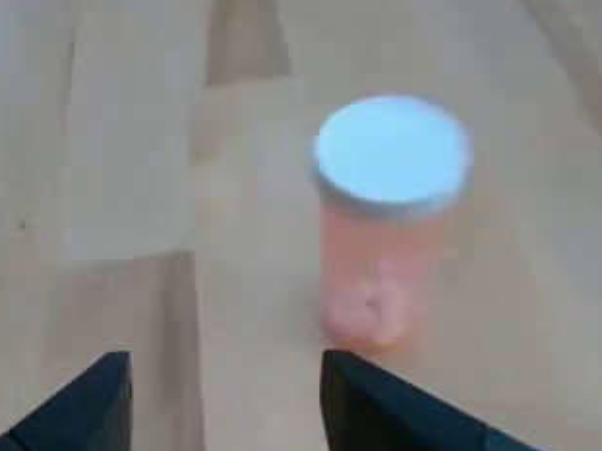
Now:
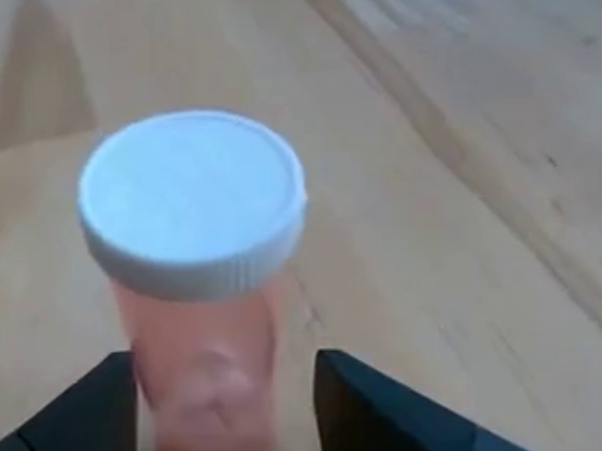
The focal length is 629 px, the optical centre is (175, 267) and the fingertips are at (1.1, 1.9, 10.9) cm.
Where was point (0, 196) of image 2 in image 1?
[215, 125]
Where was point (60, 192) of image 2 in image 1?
[263, 125]
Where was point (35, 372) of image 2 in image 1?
[240, 265]
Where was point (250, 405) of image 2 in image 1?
[398, 307]
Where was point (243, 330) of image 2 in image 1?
[404, 246]
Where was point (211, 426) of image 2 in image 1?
[368, 317]
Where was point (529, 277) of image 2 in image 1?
out of view
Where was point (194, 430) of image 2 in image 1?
[354, 317]
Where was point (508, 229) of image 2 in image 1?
out of view
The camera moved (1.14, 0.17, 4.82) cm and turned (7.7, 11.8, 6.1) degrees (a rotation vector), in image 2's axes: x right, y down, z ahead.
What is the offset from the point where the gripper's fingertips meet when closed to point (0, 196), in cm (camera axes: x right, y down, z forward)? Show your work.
Match in image 1: (215, 125)
Lens distortion: small
Without the rotation = (215, 125) rotated by (-7.7, -11.8, -6.1) degrees = (75, 214)
Disparity in x = 75 - 0 = 75 px
Pixels from centre = 75 - 175 = -100 px
Depth = (focal length · move right - pixels from centre · move ahead) / disparity = (629 · 1.14 - (-100) · 4.82) / 75 = (717.06 - (-482)) / 75 = 1199.06 / 75 = 16.0 cm
Right of the camera = (x - centre x) · depth / focal length = (0 - 175) · 16.0 / 629 = -4.5 cm
Down from the camera = (y - centre y) · depth / focal length = (196 - 267) · 16.0 / 629 = -1.8 cm
From the fingertips = (right, down, depth) - fingertips = (-4.5, -1.8, 16.0) - (1.1, 1.9, 10.9) = (-5.6, -3.7, 5.1) cm
Between the fingers? no
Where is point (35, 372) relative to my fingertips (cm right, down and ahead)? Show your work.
Match in image 1: (240, 265)
Lens distortion: small
Without the rotation = (240, 265) rotated by (-7.7, -11.8, -6.1) degrees = (114, 350)
Disparity in x = 114 - 35 = 79 px
Pixels from centre = 114 - 175 = -61 px
Depth = (focal length · move right - pixels from centre · move ahead) / disparity = (629 · 1.14 - (-61) · 4.82) / 79 = (717.06 - (-294.02)) / 79 = 1011.08 / 79 = 12.8 cm
Right of the camera = (x - centre x) · depth / focal length = (35 - 175) · 12.8 / 629 = -2.8 cm
Down from the camera = (y - centre y) · depth / focal length = (372 - 267) · 12.8 / 629 = 2.1 cm
From the fingertips = (right, down, depth) - fingertips = (-2.8, 2.1, 12.8) - (1.1, 1.9, 10.9) = (-3.9, 0.2, 1.9) cm
Between the fingers? no
